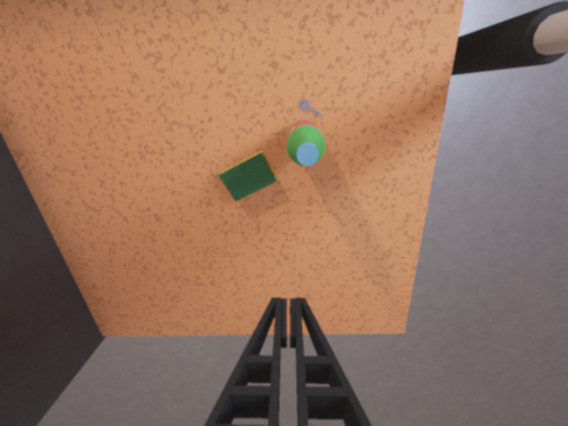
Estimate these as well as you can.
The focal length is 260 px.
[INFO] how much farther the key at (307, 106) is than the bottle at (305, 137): 131 mm.
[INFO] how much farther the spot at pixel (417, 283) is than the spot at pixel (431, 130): 1073 mm.
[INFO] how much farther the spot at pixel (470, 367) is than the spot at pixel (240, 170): 1346 mm.
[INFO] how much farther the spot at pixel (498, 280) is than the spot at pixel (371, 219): 948 mm.
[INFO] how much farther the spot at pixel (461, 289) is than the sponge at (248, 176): 1051 mm.
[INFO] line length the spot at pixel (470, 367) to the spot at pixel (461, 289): 768 mm.
